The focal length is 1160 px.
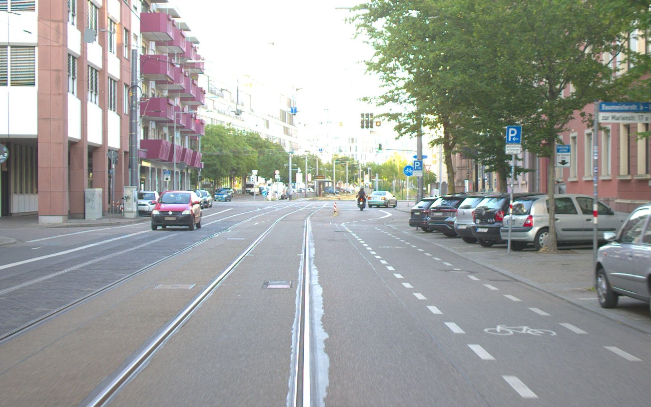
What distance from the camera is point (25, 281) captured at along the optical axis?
63.6 feet

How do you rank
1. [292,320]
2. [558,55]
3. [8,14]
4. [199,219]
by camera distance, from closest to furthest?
1. [292,320]
2. [558,55]
3. [199,219]
4. [8,14]

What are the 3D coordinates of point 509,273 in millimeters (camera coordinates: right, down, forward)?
(3595, 1429, 22416)

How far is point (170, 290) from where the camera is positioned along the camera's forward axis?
57.0 feet

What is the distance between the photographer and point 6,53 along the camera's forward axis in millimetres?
52046

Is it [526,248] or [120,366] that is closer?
[120,366]

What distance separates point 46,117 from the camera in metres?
52.1

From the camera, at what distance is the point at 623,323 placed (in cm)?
1414

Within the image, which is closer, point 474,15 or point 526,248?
point 474,15

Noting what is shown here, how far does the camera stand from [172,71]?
76.5 metres

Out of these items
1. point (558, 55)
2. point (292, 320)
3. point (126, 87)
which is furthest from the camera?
point (126, 87)

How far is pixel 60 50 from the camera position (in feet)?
171

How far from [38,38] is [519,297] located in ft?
128

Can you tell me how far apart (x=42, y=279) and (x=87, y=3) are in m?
39.3

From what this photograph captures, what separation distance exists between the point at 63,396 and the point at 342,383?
2.15m

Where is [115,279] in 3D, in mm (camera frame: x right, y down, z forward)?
(-3511, 1343, 19577)

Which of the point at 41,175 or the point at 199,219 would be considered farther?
the point at 41,175

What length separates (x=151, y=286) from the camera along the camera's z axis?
59.7 feet

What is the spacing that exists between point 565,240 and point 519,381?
1905cm

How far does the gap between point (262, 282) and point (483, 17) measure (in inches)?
386

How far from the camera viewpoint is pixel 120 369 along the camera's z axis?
9819mm

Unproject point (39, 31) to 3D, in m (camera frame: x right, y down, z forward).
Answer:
(-12.72, -7.48, 52.06)

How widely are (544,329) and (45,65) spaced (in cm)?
4256
